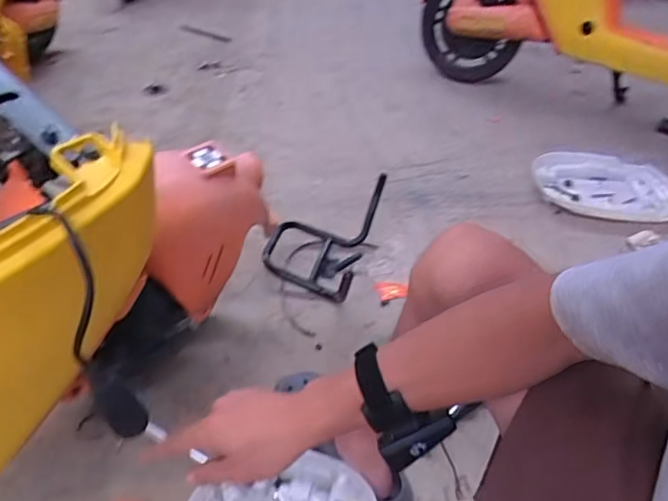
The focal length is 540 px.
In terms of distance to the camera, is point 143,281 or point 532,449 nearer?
point 532,449

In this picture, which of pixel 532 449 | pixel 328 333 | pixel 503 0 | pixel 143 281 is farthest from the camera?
pixel 503 0

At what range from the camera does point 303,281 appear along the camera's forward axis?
1109 millimetres

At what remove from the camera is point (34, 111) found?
1.454 ft

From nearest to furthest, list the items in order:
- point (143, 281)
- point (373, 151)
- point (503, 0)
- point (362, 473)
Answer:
point (143, 281) → point (362, 473) → point (373, 151) → point (503, 0)

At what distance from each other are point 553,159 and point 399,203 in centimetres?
48.6

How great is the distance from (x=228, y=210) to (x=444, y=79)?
61.09 inches

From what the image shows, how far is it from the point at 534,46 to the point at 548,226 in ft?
3.301

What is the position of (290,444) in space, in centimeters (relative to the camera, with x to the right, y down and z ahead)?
(-3.6, 16.1, 44.7)

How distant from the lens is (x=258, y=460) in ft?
1.467

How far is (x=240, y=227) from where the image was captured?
2.485ft

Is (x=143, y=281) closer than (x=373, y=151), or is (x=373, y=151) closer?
(x=143, y=281)

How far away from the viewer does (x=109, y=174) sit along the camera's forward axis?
0.406 metres

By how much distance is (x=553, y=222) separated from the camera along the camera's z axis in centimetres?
133.0

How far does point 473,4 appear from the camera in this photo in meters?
1.961

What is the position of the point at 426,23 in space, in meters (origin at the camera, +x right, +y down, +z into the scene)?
(0.355, -0.870, 2.060)

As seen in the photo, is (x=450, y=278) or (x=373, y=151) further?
(x=373, y=151)

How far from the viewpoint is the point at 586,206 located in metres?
1.360

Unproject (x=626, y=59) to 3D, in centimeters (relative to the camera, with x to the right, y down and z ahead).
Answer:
(92.7, -60.4, 169.9)

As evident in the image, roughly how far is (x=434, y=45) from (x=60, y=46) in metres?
1.454

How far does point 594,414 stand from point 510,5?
174.0 centimetres

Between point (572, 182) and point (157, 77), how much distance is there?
5.027 ft

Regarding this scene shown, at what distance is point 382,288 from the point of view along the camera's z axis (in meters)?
1.123
